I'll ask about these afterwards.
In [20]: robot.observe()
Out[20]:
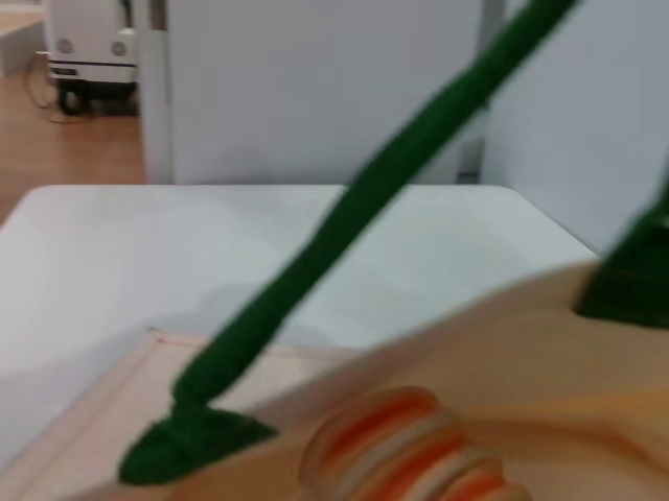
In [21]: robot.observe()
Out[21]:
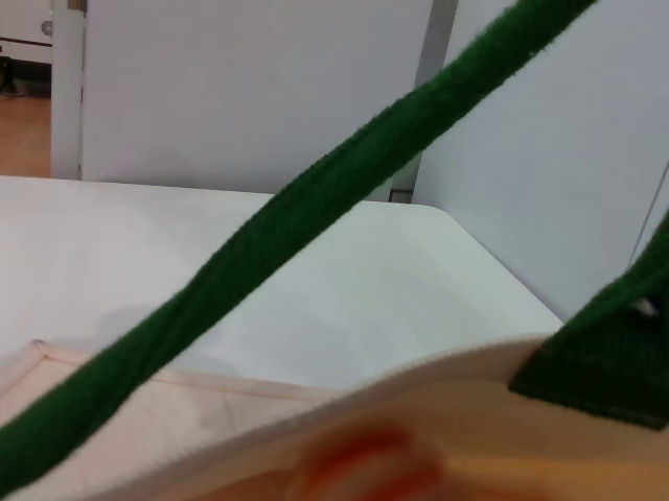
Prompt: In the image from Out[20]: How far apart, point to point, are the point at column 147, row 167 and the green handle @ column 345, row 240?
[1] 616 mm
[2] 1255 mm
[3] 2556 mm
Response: 1

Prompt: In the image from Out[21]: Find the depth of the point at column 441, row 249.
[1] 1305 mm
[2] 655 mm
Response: 2

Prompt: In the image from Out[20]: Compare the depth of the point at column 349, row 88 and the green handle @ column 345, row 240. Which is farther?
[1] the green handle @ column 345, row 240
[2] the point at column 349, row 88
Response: 2

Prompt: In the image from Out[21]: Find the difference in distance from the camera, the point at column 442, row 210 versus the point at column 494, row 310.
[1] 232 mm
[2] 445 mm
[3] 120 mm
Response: 1

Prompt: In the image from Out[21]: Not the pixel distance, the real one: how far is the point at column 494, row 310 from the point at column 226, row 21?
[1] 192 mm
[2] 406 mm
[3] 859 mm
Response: 2

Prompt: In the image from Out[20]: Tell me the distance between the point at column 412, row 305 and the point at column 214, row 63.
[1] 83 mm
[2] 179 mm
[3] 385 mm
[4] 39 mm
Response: 3

